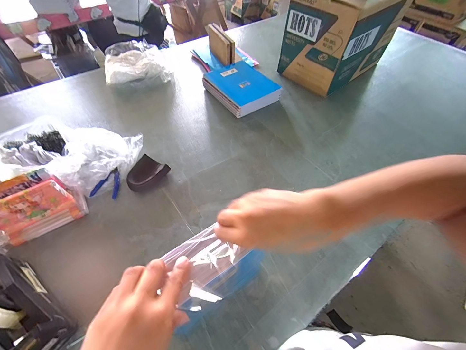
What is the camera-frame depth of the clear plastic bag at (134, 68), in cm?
96.3
